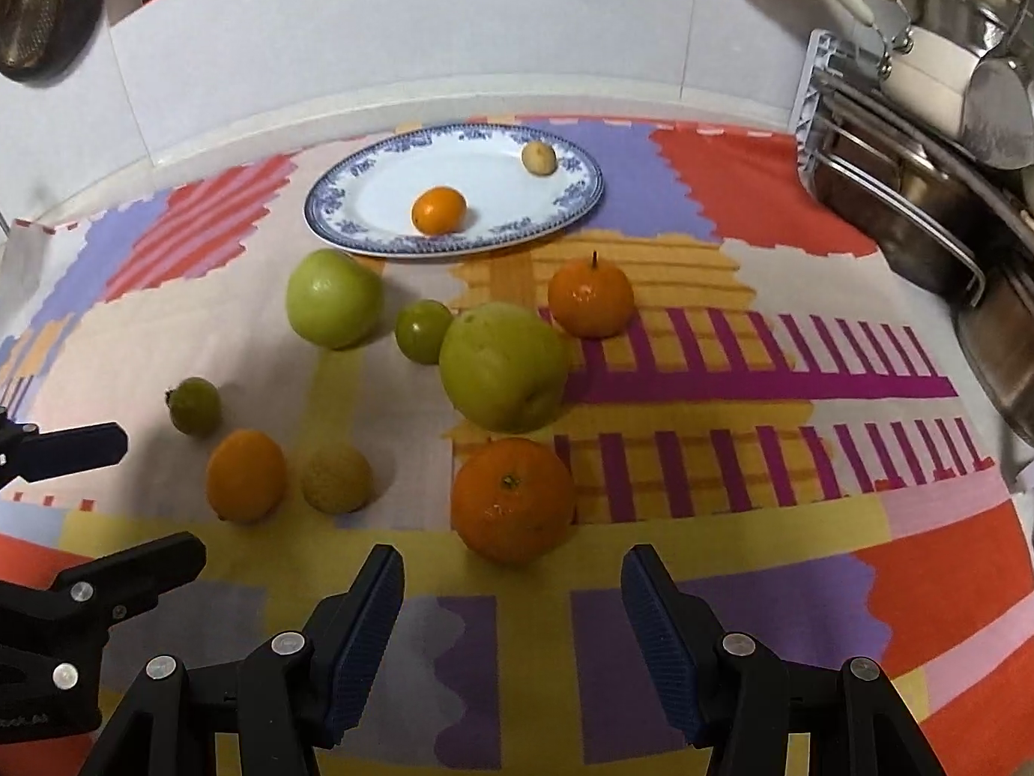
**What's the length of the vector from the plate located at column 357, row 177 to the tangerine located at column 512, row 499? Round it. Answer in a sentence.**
The segment joining the plate and the tangerine has a length of 12 inches.

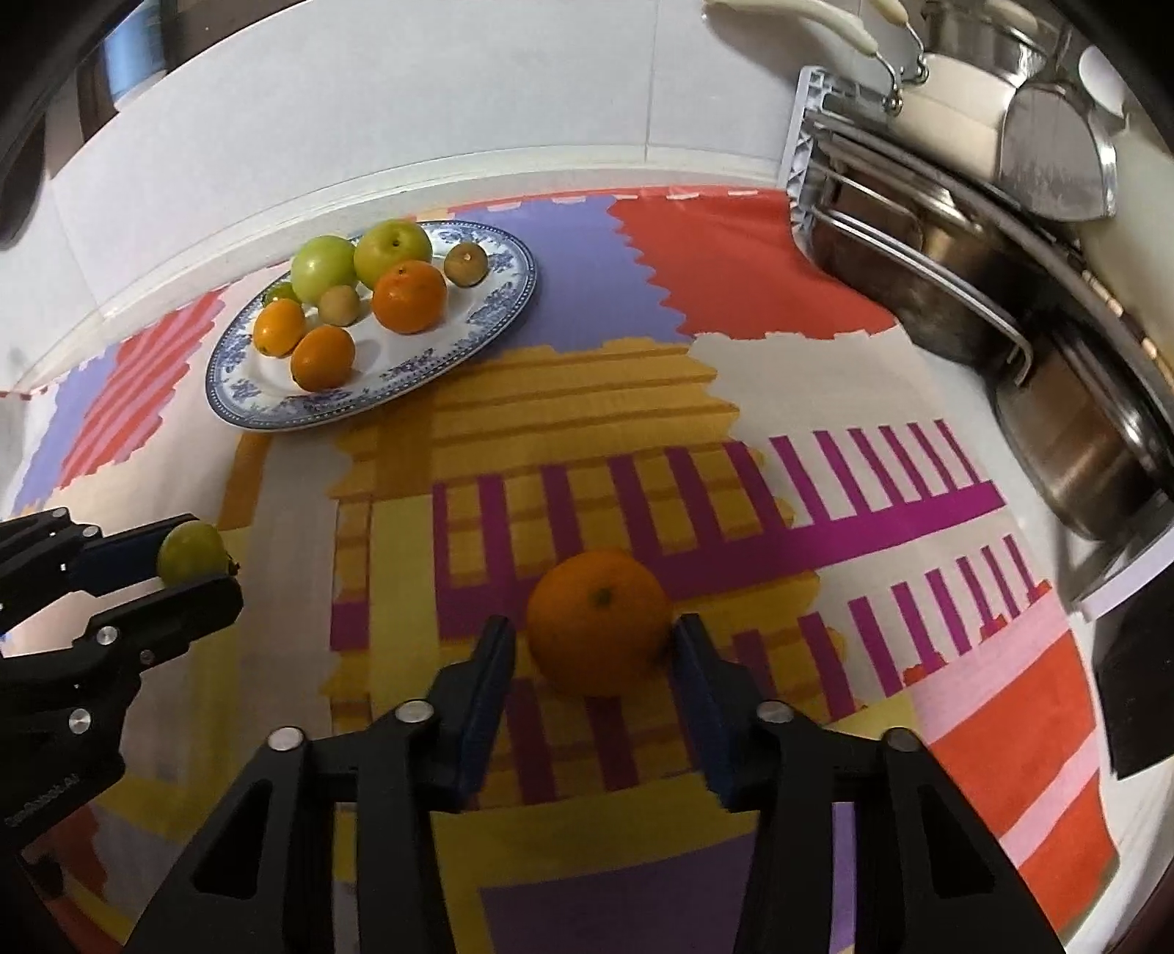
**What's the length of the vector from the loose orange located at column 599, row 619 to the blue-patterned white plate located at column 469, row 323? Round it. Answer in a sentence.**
The segment joining the loose orange and the blue-patterned white plate has a length of 7 inches.

